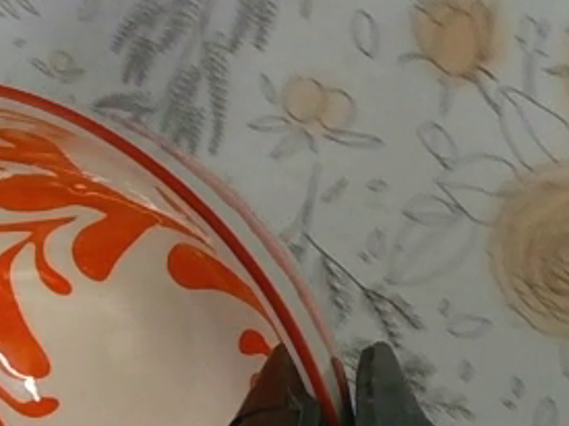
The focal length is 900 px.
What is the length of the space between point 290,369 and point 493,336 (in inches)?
3.57

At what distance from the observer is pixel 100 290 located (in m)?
0.168

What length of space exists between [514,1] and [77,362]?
11.5 cm

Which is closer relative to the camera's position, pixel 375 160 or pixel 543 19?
pixel 543 19

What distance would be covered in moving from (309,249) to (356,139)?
30 millimetres

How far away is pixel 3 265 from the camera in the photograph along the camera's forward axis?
169 mm

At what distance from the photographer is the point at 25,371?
174 millimetres

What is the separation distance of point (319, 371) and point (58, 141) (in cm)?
5.4

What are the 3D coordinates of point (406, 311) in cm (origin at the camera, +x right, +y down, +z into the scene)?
(2.9, 2.4, 21.2)

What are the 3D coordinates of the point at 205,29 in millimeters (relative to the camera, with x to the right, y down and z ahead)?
(-18, -43, 217)

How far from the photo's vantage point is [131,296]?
0.167m

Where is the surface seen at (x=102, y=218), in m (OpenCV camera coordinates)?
(-0.032, 0.001, 0.162)

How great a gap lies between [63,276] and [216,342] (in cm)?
3.2

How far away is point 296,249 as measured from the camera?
22.0 centimetres

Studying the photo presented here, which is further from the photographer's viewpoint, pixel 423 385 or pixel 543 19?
pixel 423 385

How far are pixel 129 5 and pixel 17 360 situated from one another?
9.4 cm

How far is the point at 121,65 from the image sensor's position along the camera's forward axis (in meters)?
0.228

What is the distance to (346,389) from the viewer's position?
0.120 metres

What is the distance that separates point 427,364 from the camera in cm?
21.2

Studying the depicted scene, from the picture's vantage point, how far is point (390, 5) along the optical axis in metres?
0.197
